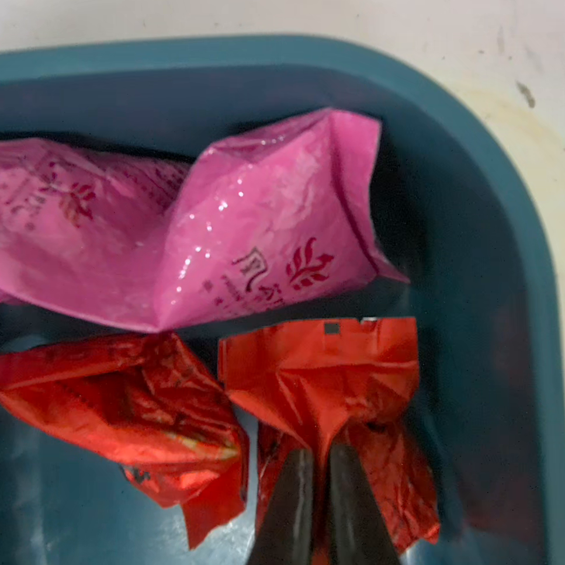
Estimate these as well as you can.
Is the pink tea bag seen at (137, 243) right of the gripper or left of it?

The answer is left.

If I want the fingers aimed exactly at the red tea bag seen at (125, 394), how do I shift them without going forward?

2.0 inches left and 0.3 inches up, then it's aligned.

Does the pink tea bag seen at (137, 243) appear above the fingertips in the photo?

Yes.

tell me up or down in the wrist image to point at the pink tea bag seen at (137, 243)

Up, in the image.

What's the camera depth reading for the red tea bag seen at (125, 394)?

4.1 inches, roughly.

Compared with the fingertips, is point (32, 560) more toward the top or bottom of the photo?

Point (32, 560) is nearer the bottom of the photo than the fingertips.

